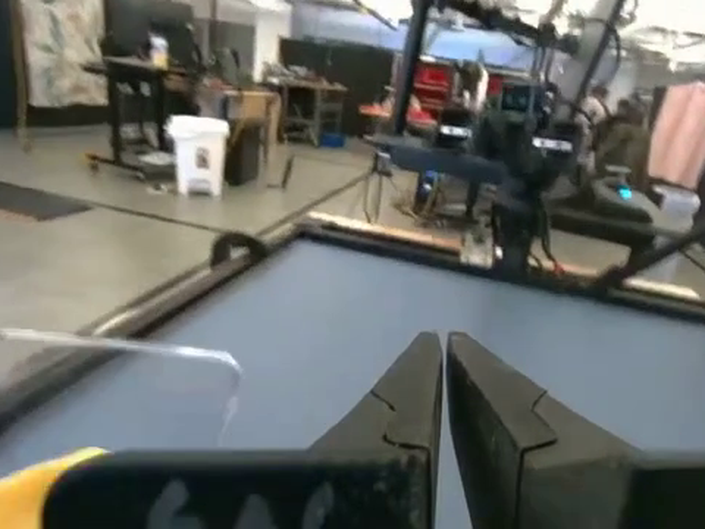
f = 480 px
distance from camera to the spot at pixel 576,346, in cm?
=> Approx. 57cm.
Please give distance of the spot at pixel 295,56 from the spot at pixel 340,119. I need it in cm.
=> Approx. 82cm.
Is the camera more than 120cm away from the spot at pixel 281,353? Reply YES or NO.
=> NO.
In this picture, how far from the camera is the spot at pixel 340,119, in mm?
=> Approx. 5542mm.
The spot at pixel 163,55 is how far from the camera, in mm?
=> Approx. 4181mm.
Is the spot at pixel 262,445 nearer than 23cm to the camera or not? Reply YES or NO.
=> NO.
